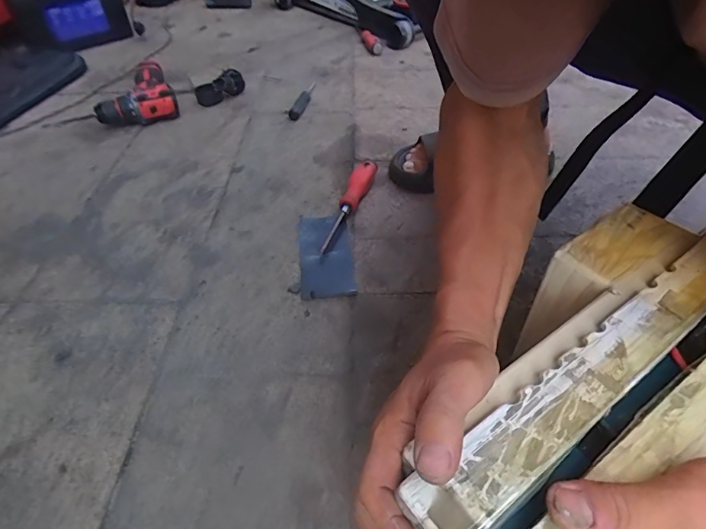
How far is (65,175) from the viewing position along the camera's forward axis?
703 mm

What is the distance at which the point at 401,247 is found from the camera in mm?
587

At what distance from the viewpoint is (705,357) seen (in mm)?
263

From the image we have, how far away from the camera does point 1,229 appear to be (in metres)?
0.612

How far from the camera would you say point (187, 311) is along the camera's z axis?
0.511 m

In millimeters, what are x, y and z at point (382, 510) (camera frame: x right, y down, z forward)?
(15, 128, 230)

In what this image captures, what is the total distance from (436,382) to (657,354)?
0.143 metres

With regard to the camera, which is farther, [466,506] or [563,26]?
[563,26]

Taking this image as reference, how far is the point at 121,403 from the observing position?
1.402 feet

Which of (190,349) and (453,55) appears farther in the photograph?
(190,349)

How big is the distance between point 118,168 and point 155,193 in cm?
9.5

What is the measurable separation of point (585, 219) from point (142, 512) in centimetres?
63.3

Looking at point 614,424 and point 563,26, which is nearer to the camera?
point 614,424

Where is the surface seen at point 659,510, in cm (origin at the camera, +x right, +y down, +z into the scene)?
(13.2, 10.5, 18.9)

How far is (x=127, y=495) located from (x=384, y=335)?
27.8 cm

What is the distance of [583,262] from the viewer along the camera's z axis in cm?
34.0

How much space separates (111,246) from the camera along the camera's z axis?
58.4cm

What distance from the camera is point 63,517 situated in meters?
0.359

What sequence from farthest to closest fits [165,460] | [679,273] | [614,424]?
1. [165,460]
2. [679,273]
3. [614,424]

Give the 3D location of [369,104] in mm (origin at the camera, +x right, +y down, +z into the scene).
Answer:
(34, -326, 902)

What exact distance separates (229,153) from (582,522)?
0.713m

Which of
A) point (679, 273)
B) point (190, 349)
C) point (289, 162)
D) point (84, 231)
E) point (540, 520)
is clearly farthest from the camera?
point (289, 162)

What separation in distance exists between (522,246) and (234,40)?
1.051 metres
